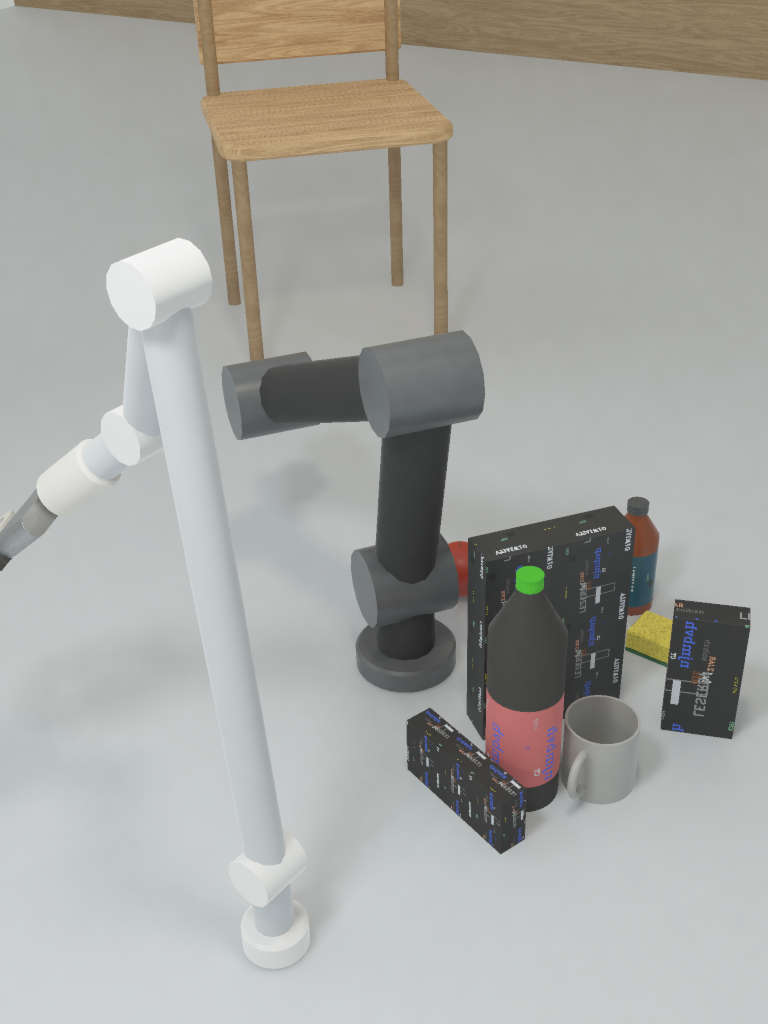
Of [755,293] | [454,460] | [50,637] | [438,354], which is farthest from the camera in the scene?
[755,293]

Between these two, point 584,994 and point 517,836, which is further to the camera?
point 517,836

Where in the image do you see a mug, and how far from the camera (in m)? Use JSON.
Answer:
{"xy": [596, 762], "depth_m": 1.405}

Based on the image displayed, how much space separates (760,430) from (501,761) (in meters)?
1.052

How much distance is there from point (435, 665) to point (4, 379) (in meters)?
1.283

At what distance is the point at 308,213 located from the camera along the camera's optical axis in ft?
10.756

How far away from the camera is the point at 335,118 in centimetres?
233.2

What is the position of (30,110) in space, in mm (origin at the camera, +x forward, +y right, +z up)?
(4311, -1249, 1419)

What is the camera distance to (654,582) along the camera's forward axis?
1.740 m

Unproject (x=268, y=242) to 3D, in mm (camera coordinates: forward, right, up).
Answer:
(3096, -293, 684)

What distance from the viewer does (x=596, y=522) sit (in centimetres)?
145.0

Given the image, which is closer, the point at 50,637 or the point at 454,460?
the point at 50,637

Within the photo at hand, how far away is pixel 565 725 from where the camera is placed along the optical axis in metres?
1.426

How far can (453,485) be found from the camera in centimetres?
206.3

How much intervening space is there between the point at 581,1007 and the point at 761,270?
2.057m

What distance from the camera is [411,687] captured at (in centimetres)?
160.8

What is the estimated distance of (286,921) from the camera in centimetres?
124.7

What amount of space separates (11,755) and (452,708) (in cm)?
56.4
